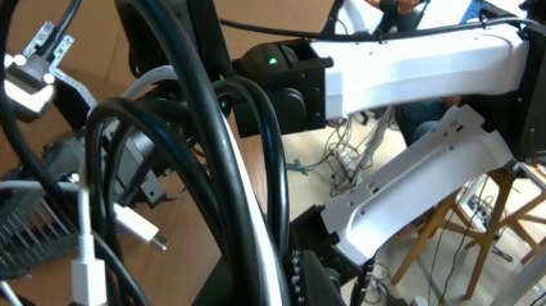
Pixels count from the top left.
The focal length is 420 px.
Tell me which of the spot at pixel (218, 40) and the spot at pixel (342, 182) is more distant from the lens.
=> The spot at pixel (342, 182).
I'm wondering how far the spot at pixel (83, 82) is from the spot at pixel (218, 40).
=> 26.5 inches.
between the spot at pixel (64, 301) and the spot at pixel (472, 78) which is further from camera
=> The spot at pixel (64, 301).
